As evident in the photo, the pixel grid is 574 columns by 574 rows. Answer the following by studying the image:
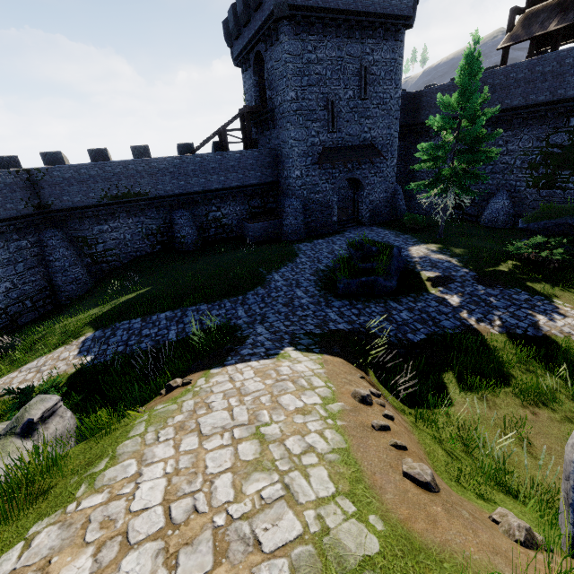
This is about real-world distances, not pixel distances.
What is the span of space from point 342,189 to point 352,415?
28.8 meters

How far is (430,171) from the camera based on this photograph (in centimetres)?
2689

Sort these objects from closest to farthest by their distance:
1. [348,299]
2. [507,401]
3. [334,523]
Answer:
[334,523]
[507,401]
[348,299]

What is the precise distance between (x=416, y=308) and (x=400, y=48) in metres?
21.4

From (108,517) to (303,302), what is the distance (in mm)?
9712

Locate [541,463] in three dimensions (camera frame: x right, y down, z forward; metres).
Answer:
(3.81, 2.64, 4.30)

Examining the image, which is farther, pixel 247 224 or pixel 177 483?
pixel 247 224

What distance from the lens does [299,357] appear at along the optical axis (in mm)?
6375

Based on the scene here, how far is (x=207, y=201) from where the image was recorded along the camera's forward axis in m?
22.9

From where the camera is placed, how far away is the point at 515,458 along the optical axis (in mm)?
5371

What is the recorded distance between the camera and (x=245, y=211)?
24.5 meters

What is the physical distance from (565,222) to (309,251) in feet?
43.6

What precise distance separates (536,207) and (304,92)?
1796 centimetres

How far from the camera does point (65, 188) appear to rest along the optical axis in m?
18.7

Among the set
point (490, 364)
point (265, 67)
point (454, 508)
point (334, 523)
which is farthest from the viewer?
point (265, 67)

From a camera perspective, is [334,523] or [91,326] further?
[91,326]

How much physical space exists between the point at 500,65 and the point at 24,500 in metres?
30.5

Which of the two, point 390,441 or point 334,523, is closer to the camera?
point 334,523

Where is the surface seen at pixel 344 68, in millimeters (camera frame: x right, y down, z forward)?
(4072, -15373, 20203)

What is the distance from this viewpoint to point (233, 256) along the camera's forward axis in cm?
1988

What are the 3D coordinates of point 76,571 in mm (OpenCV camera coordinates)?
(-1501, 2033, 2049)

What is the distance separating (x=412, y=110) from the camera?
26.1m

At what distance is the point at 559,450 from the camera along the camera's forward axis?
5.56 metres
